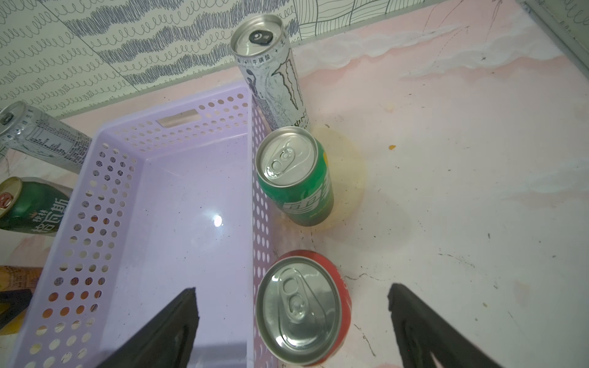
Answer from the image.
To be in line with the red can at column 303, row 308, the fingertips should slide 0.6 cm to the right.
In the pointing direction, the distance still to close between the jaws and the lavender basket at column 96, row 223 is 16.5 cm.
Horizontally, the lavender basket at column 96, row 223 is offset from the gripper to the left.
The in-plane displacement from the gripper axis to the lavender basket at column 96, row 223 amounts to 27.3 cm to the left and 9.0 cm down.
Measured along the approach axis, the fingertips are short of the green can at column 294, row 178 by 8.4 cm.
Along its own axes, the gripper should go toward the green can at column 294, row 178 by 0.1 cm to the right and 1.6 cm up.
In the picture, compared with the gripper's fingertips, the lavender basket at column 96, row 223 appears higher.
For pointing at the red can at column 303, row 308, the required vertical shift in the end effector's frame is down.
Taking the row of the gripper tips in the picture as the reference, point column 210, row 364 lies below it.
